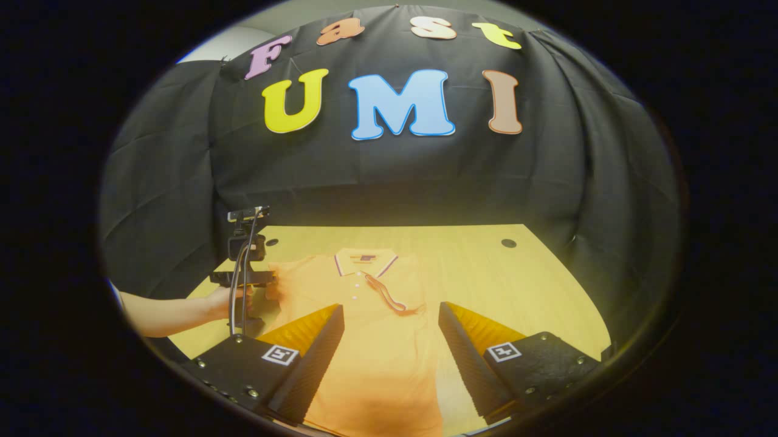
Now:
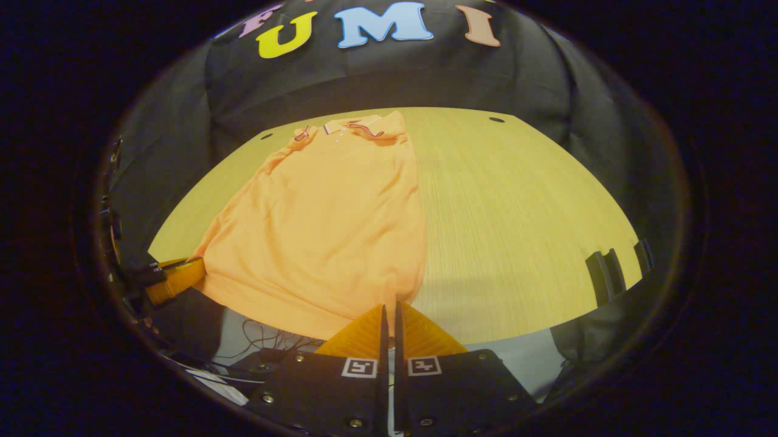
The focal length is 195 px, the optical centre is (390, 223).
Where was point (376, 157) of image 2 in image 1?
[397, 339]
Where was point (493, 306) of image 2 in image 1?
out of view
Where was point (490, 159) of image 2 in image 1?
hidden
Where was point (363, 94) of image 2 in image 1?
[376, 206]
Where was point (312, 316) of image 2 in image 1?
out of view
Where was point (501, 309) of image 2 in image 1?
out of view
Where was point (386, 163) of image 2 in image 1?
[408, 350]
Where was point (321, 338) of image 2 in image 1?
out of view
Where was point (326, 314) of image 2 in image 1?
out of view
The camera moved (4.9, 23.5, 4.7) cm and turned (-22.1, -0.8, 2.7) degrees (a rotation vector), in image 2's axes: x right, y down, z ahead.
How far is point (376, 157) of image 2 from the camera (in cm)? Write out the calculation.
Same point in image 1: (397, 339)
Lens distortion: too large to triangulate
Estimated depth: about 31.2 cm
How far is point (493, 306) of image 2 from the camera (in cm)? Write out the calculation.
Same point in image 1: out of view, so can't triangulate
Estimated depth: about 13.2 cm
